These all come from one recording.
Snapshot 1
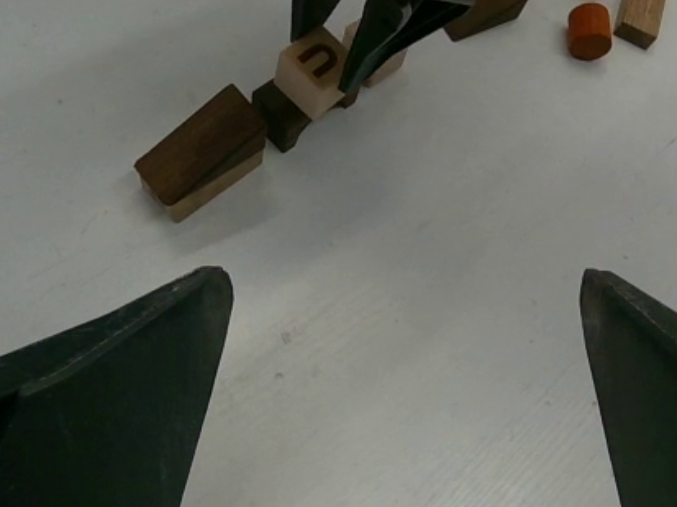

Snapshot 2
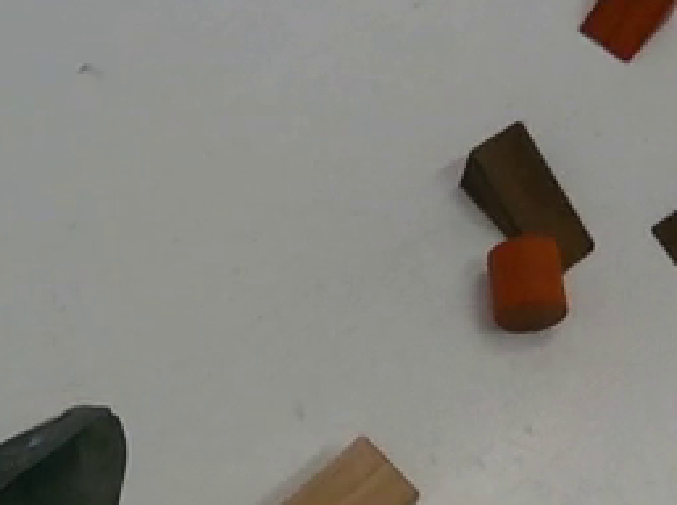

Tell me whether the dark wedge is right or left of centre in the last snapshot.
right
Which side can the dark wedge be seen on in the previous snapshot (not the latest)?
right
